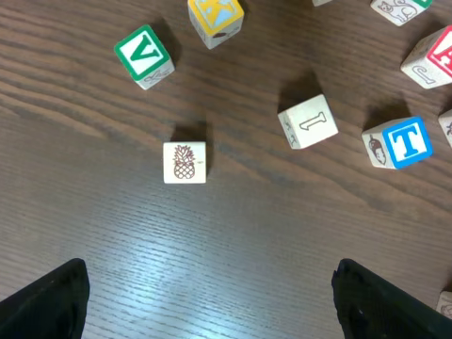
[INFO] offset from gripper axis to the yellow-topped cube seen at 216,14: 1 centimeter to the right, then 8 centimeters up
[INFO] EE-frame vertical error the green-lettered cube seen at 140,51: 5 centimeters up
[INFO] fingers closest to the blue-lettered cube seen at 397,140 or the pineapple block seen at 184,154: the pineapple block
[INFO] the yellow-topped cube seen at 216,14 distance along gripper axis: 17 centimeters
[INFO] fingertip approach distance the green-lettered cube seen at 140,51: 16 centimeters
